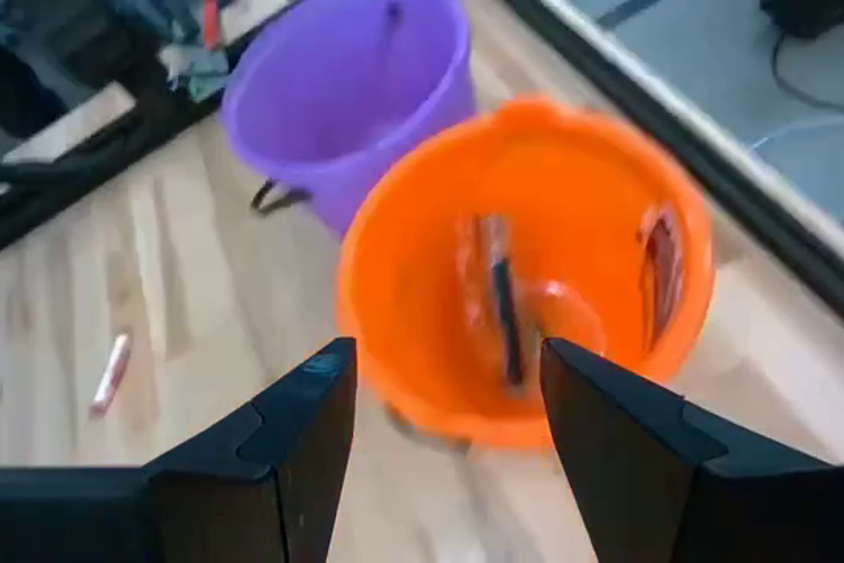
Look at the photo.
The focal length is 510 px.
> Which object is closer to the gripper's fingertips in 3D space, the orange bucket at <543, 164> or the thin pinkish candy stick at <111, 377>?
the orange bucket
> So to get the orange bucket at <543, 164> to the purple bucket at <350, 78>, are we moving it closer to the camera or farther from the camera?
farther
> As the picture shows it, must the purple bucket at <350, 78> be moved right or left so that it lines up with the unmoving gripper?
right
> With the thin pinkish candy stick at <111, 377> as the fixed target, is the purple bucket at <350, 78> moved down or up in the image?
down
